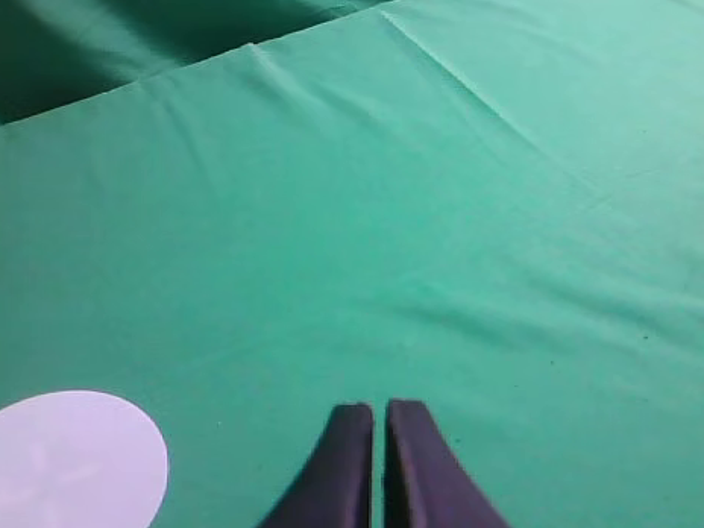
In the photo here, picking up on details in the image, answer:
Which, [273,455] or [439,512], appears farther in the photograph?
[273,455]

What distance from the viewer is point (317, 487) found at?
0.294 feet

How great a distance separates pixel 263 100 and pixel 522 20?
25.1 cm

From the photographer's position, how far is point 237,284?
482 mm

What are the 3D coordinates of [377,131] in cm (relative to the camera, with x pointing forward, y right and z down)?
(58.7, 2.0, -10.5)

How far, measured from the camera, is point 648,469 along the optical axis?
348mm

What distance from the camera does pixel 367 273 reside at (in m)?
0.47

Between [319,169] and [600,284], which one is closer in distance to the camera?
[600,284]

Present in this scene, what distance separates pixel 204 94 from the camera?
668 mm

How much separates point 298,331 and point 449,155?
0.19 metres

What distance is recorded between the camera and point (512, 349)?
410 millimetres

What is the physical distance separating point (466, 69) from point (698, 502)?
413 mm

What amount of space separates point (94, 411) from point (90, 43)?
0.41 meters

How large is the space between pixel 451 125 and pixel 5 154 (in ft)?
1.23

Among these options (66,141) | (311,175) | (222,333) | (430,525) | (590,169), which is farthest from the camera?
(66,141)

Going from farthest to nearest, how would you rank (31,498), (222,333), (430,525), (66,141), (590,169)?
(66,141)
(590,169)
(222,333)
(31,498)
(430,525)

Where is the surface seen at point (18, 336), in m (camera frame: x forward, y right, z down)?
(0.475, -0.208, 0.045)

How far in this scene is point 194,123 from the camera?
636 mm

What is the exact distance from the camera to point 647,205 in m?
0.48

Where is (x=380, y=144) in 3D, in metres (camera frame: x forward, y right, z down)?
(0.573, 0.022, -0.092)

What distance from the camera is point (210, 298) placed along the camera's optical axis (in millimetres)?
476

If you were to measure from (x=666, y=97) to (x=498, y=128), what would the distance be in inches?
5.07

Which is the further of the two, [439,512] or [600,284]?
[600,284]
